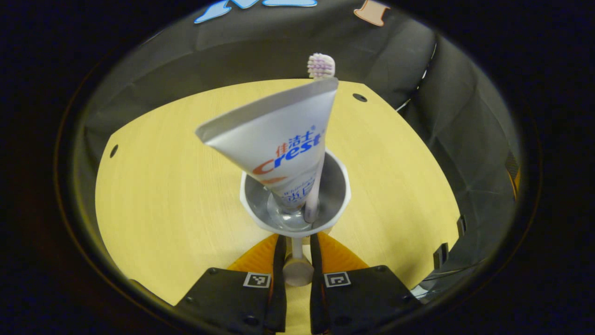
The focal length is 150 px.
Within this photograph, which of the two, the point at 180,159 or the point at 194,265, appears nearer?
the point at 194,265

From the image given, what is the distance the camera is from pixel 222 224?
21.9 centimetres

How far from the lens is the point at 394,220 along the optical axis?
0.270 meters

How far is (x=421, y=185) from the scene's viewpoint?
324 mm

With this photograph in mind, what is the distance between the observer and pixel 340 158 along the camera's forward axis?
1.088 ft

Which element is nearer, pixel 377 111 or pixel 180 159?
pixel 180 159

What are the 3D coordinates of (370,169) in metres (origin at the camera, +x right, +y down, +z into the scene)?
(0.175, 0.004, 0.330)

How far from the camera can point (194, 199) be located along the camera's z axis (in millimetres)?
229

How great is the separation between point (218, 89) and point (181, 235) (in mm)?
515

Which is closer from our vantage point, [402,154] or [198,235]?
[198,235]

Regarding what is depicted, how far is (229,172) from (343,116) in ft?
1.185

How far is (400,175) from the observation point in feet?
1.099

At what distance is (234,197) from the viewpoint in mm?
248

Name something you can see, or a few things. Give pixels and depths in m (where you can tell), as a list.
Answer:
- white cup (260, 219): 0.104 m
- toothpaste tube (279, 144)
- wooden desktop (162, 186)

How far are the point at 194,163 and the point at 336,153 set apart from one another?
319 millimetres

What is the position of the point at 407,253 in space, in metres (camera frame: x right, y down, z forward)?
(0.269, 0.236, 0.229)

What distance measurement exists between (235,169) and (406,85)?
0.714 meters

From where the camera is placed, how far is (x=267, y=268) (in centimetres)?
8.2
